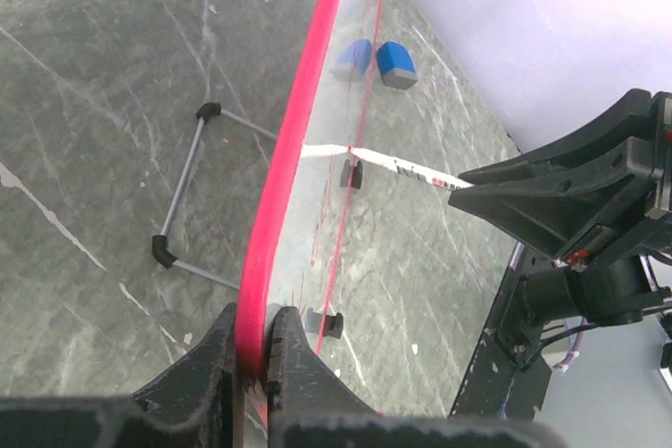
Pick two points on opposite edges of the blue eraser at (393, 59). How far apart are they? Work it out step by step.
True size ≈ 5.8 cm
Endpoints: (388, 41), (403, 89)
Apparent size = √((403 − 388)² + (89 − 41)²) = 50 px
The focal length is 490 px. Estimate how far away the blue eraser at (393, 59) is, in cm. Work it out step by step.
Depth = focal length × true size ÷ apparent size = 490 × 5.8 ÷ 50 = 56.8 cm
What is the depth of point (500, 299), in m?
0.600
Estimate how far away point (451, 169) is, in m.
0.620
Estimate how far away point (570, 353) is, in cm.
63.3
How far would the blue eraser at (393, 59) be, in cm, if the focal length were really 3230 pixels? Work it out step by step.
Depth = focal length × true size ÷ apparent size = 3230 × 5.8 ÷ 50 = 374.7 cm
